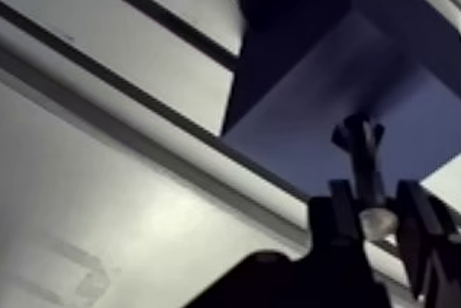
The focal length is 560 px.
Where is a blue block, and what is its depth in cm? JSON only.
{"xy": [348, 44], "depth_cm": 17.9}
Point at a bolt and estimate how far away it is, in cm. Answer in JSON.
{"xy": [360, 148], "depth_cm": 18.7}
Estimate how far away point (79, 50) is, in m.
0.280
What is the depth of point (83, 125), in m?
0.291
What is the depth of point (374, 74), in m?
0.186
